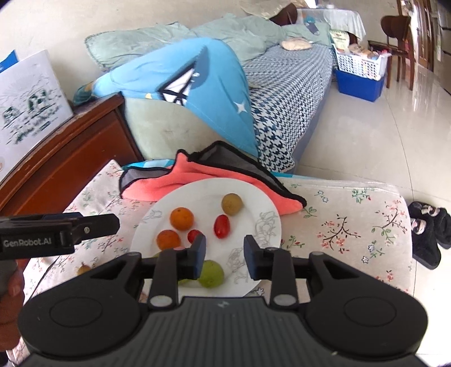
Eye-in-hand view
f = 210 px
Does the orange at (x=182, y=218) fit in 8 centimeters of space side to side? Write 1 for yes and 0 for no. 1
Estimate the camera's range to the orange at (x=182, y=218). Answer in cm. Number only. 27.4
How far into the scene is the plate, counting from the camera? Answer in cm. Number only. 26.1
